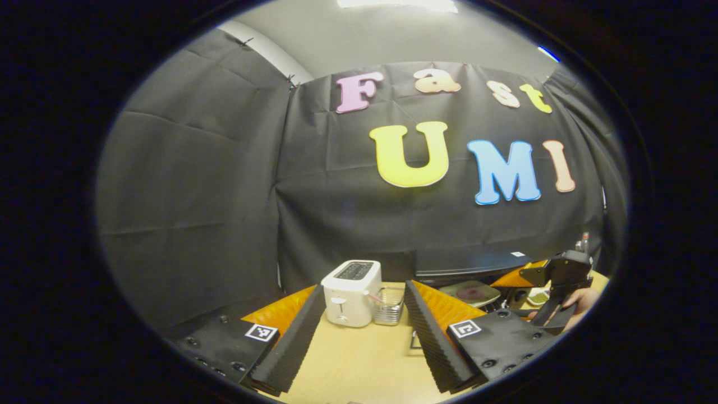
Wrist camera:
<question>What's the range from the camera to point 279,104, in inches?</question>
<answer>It's about 35.1 in away.</answer>
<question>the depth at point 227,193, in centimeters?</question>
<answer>58.4 cm or so.</answer>
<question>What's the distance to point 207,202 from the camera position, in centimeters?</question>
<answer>Depth: 49.4 cm.</answer>
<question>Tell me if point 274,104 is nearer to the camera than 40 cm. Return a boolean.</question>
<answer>false</answer>
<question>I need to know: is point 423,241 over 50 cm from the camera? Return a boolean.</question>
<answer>true</answer>
